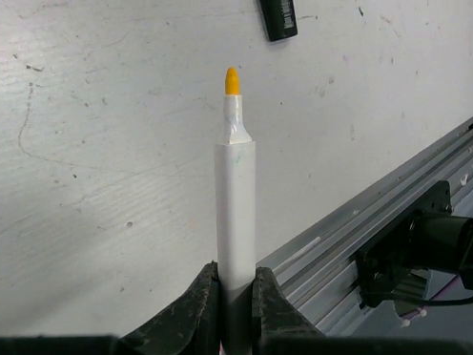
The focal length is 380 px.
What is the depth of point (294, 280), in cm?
31.9
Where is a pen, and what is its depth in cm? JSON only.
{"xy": [235, 150], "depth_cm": 11.4}
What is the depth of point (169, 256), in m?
0.23
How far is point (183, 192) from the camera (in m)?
0.23
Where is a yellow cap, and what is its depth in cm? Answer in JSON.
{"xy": [233, 85], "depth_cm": 11.8}
